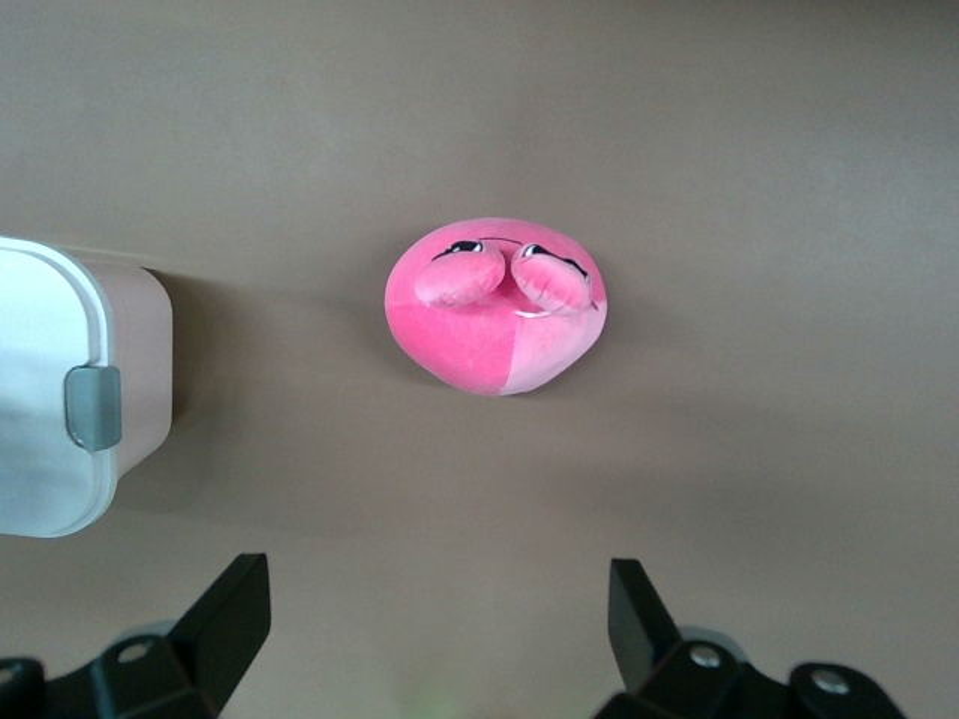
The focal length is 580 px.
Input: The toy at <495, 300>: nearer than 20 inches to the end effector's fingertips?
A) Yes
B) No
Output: A) Yes
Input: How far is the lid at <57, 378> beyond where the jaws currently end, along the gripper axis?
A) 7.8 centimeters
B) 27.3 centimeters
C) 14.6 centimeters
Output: B) 27.3 centimeters
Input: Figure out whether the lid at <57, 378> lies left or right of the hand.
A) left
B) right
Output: A) left
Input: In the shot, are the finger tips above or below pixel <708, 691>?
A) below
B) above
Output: B) above
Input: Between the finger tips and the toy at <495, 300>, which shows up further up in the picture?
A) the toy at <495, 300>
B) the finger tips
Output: A) the toy at <495, 300>
